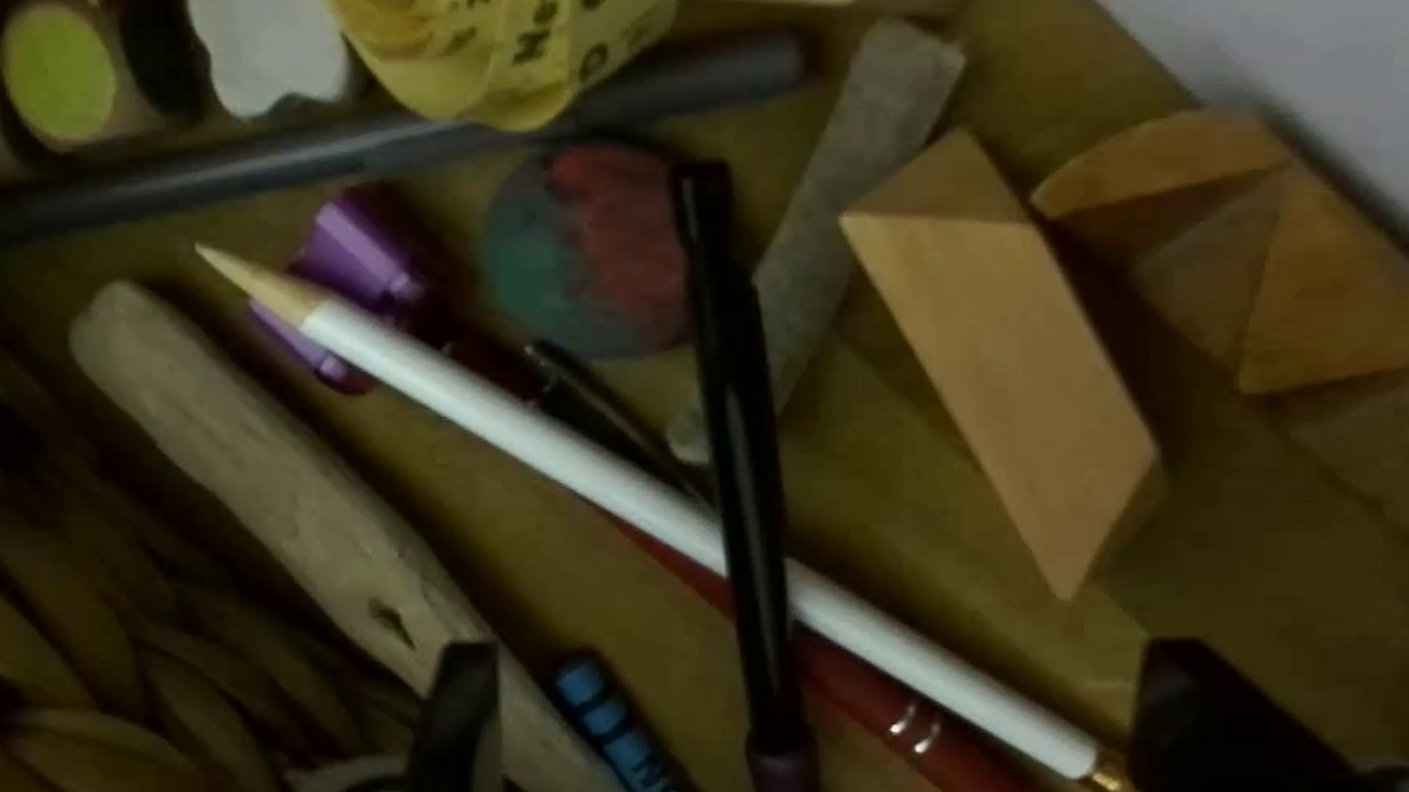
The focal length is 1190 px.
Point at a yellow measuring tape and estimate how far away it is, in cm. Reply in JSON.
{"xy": [495, 23], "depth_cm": 13.7}
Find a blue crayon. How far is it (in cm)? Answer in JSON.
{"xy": [602, 718], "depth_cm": 20.5}
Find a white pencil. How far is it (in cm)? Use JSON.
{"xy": [372, 346], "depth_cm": 18.3}
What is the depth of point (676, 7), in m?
0.159
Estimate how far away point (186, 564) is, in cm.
20.3
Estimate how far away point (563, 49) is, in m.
0.140
